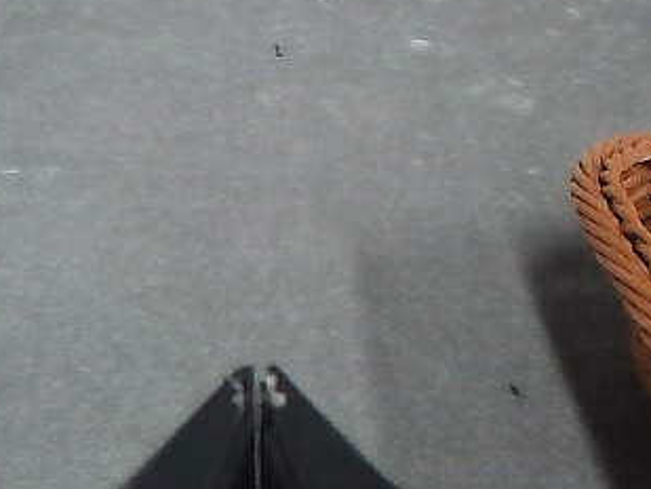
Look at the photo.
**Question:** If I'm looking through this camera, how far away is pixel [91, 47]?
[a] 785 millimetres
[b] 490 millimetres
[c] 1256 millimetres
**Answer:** [b] 490 millimetres

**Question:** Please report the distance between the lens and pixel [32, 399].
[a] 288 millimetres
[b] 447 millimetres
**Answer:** [a] 288 millimetres

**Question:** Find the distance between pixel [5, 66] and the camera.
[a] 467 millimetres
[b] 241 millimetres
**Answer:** [a] 467 millimetres

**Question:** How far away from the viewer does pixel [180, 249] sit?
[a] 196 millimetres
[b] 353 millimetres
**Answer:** [b] 353 millimetres

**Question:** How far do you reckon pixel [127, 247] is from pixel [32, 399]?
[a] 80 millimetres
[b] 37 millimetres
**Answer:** [a] 80 millimetres

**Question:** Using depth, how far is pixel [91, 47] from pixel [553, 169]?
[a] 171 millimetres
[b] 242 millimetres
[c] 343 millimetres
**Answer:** [b] 242 millimetres

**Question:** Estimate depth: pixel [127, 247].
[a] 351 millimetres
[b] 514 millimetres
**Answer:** [a] 351 millimetres

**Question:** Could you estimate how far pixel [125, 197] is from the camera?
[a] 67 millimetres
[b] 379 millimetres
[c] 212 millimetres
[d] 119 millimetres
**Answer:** [b] 379 millimetres

